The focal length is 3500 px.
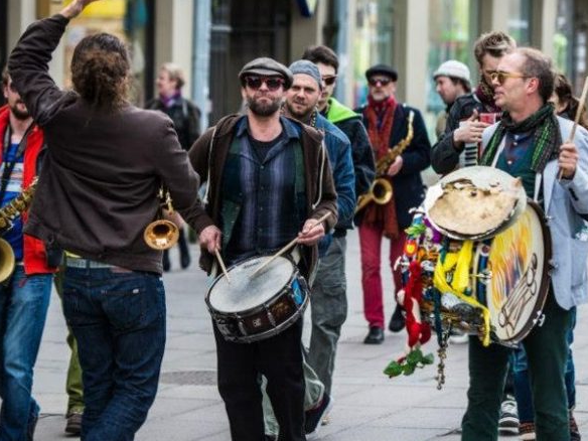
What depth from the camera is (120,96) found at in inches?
479

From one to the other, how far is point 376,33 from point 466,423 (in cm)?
3201

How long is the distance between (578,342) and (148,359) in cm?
978

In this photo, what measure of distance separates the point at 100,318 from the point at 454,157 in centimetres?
310

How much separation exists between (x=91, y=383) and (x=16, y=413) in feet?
7.39

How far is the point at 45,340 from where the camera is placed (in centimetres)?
2207

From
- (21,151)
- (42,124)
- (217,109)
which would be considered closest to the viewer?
(42,124)

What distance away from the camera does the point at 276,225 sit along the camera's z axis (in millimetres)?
13956

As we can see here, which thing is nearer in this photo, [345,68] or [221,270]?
[221,270]

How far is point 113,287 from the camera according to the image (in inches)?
482

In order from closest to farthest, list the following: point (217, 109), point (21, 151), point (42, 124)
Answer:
point (42, 124)
point (21, 151)
point (217, 109)

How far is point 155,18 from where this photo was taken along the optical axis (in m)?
35.0

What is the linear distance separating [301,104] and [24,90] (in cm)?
354

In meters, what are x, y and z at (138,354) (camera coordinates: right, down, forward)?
(-0.55, 0.48, 12.40)

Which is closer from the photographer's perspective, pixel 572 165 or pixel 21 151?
pixel 572 165

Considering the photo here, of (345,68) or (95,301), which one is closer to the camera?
(95,301)

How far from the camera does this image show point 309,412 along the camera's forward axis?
15.9 meters

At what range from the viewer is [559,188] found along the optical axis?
12880mm

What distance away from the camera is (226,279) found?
44.8 feet

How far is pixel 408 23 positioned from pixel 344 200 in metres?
30.4

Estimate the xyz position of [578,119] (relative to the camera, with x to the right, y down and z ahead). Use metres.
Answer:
(1.02, -0.36, 12.56)

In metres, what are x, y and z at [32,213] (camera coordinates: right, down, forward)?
(-0.93, -0.02, 12.52)

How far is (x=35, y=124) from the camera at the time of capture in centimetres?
1349
